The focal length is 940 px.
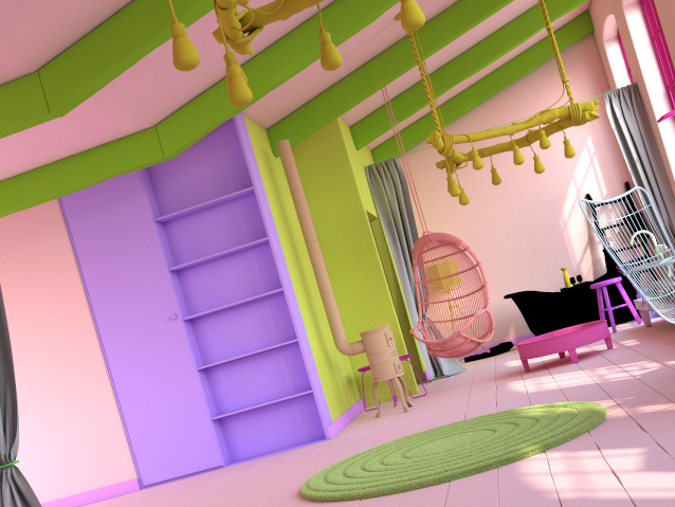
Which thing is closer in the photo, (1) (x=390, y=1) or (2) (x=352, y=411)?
(1) (x=390, y=1)

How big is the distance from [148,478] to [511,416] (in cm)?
381

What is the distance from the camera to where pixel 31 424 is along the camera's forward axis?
28.4ft

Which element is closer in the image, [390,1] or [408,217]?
[390,1]

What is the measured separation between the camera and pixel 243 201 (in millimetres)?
8624

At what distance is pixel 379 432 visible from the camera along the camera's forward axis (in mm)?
7738

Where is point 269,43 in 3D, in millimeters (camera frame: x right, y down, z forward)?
(-543, -1649, 7525)

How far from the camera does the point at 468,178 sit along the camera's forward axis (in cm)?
1349

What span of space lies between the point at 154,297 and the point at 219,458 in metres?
1.57

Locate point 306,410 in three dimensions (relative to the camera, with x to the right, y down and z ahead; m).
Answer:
(-0.28, 1.43, 8.47)

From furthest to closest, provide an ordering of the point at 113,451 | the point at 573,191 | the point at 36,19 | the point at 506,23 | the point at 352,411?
the point at 573,191 → the point at 506,23 → the point at 352,411 → the point at 113,451 → the point at 36,19

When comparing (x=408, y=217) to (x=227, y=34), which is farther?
(x=408, y=217)

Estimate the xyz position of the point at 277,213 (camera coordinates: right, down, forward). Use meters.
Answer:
(-0.57, -0.38, 8.94)

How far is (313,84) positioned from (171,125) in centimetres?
194

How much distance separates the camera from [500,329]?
13345mm

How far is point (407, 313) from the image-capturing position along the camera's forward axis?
11.9 meters

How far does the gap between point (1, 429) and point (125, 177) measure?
5.00 m

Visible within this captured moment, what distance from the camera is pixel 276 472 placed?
7018mm

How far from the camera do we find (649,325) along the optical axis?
10.3 metres

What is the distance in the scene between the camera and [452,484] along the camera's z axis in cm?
471

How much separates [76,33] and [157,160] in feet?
7.22

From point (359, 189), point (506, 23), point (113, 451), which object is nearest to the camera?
point (113, 451)

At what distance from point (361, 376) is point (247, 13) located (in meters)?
6.34
